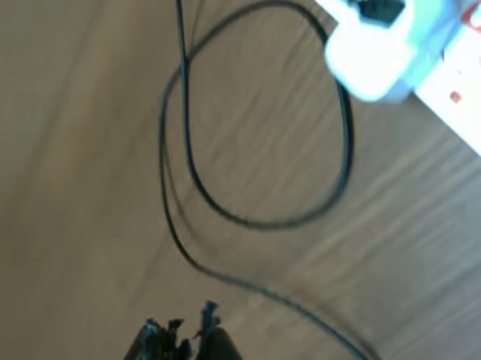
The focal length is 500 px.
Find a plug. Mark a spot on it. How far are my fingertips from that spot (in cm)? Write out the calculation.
Where the fingertips would meet: at (193, 351), depth ≈ 9.5 cm
Plug: at (385, 46), depth ≈ 25.2 cm
Forward = object depth − fingertip depth = 25.2 − 9.5 = 15.7 cm
Right of the fingertips ≈ 9.7 cm
Down from the fingertips ≈ -9.7 cm
Distance = √(forward² + right² + down²) = √(15.7² + 9.7² + (-9.7)²) = 20.8 cm
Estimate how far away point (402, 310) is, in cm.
30.7
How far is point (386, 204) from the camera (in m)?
0.314
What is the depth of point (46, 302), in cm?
70.0
